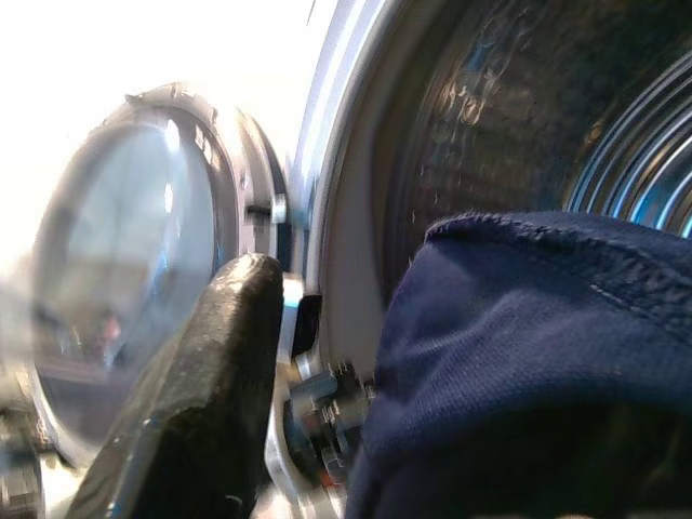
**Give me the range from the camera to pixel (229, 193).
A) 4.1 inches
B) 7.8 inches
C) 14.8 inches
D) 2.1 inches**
C

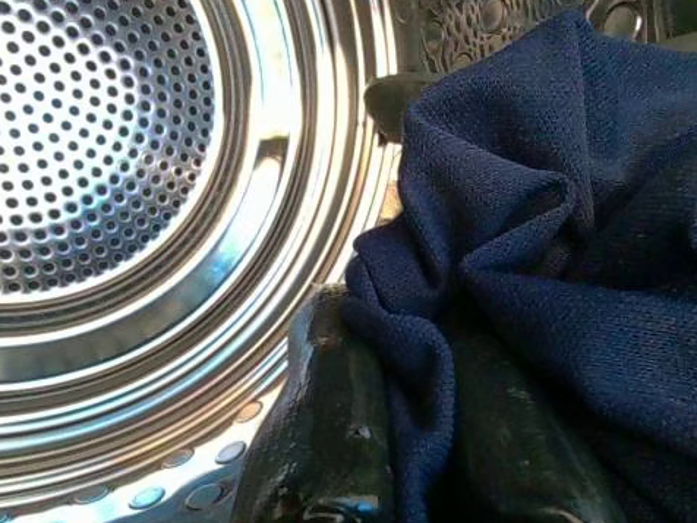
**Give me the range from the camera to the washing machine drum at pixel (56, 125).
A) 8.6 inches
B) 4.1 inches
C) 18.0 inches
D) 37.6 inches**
C

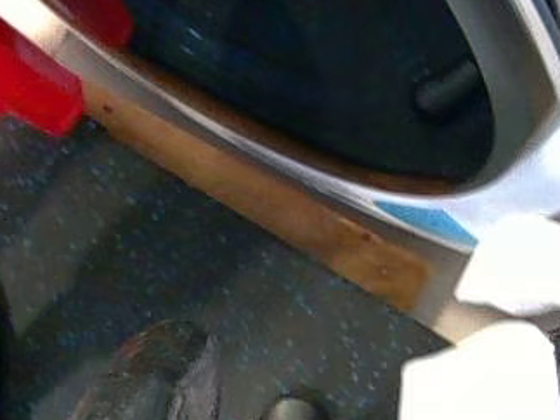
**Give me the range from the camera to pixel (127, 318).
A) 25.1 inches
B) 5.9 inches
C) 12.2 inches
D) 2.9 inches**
A

